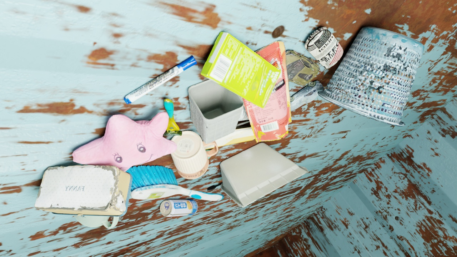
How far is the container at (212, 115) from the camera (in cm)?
69.6
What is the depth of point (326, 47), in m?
0.740
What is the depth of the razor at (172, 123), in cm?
67.7
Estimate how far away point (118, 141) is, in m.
0.595
